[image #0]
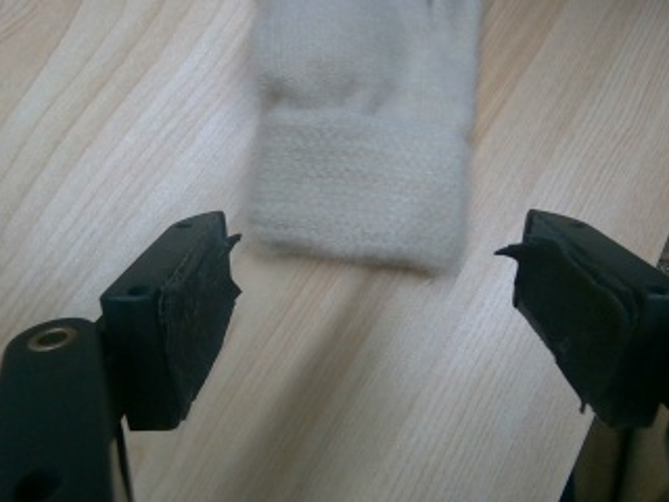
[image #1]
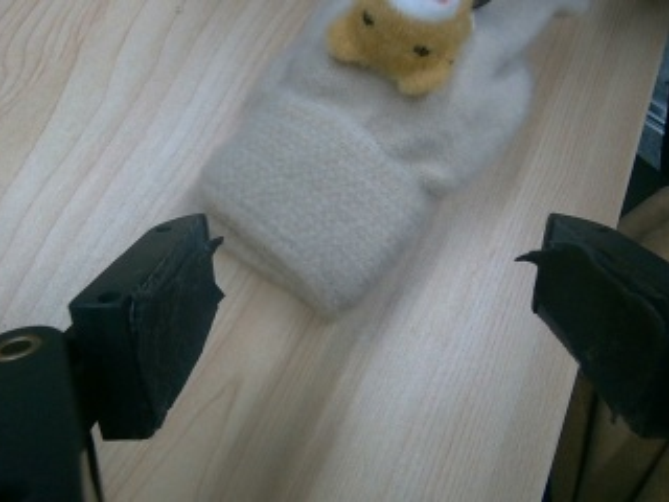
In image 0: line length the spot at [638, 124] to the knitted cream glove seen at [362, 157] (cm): 12.9
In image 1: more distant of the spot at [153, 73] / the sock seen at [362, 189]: spot at [153, 73]
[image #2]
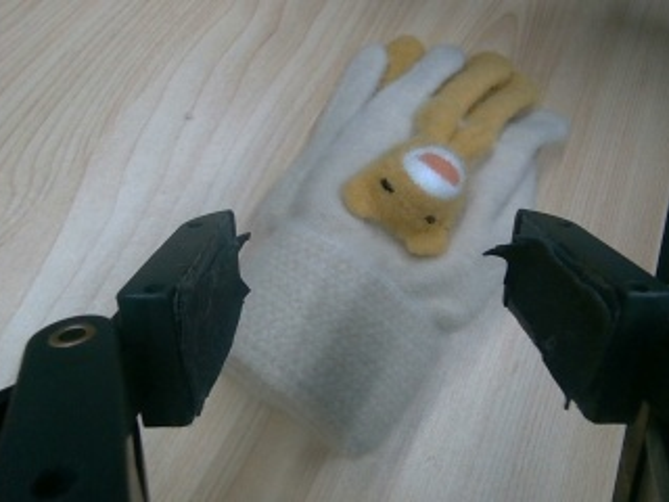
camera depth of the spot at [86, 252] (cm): 18.3
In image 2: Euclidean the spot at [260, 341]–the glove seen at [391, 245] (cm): 5.4
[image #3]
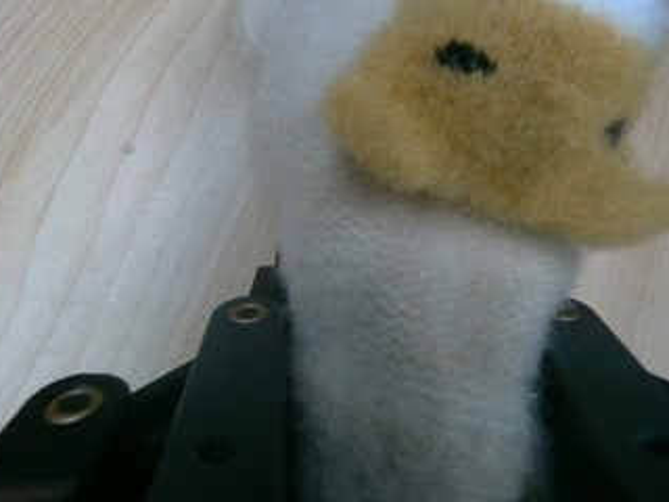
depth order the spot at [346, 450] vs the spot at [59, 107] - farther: spot at [59, 107]
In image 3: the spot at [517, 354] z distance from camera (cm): 6.4
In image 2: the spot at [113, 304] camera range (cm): 17.7
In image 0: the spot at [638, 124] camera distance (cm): 19.2
